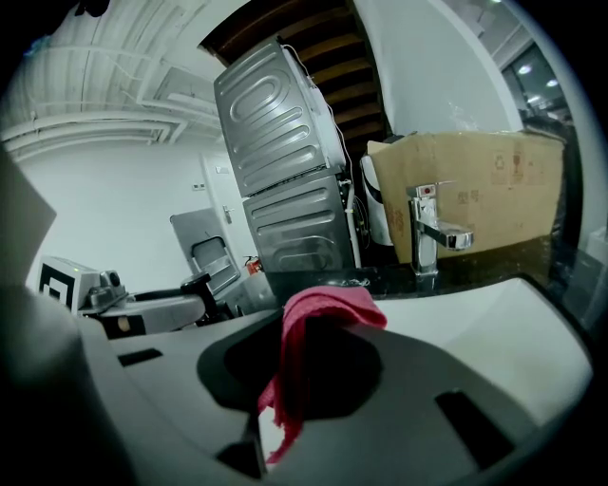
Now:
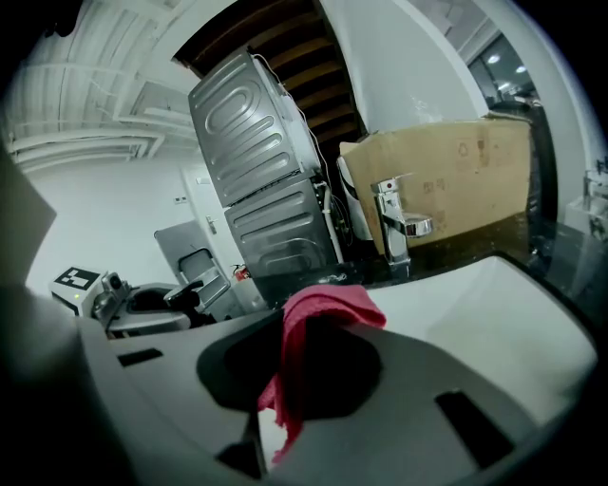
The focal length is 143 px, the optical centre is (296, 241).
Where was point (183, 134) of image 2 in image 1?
[206, 122]
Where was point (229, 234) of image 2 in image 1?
[245, 225]
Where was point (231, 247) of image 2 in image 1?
[245, 238]
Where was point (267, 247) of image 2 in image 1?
[282, 242]
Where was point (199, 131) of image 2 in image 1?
[224, 118]
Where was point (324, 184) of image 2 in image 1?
[348, 182]
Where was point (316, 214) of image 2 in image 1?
[338, 212]
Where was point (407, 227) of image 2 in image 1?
[448, 238]
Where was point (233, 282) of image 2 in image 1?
[243, 273]
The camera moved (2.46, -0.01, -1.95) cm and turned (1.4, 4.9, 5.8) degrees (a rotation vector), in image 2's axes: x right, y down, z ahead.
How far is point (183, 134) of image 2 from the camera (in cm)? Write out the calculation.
In image 1: (206, 122)
Lens distortion: too large to triangulate
Estimated depth ≈ 146.7 cm
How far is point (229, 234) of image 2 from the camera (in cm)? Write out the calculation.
In image 1: (245, 225)
Lens distortion: small
Corrected for the turn = (245, 225) rotated by (-1.4, -4.9, -5.8) degrees = (230, 234)
Parallax in x = 230 - 229 = 1 px, too small to triangulate
Estimated depth ≈ 251.1 cm
